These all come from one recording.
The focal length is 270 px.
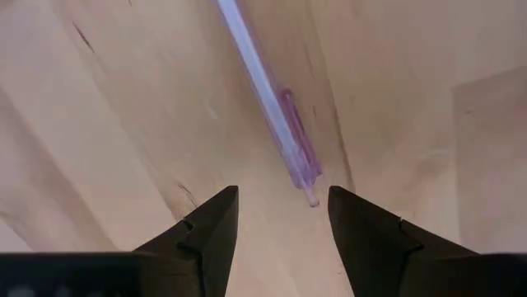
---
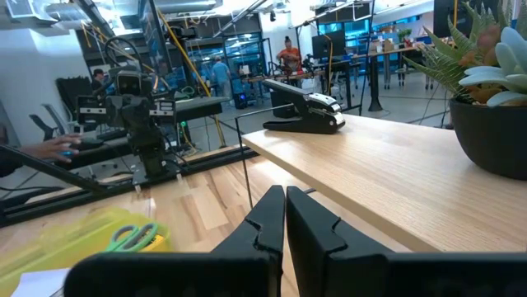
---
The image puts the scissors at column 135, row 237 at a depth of 15.7 inches.
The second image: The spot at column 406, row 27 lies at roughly 177.7 inches from the camera.
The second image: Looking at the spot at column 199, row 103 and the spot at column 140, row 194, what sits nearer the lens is the spot at column 140, row 194.
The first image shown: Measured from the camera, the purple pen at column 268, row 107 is 4.2 inches away.
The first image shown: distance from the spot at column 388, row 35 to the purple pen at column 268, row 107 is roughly 2.0 inches
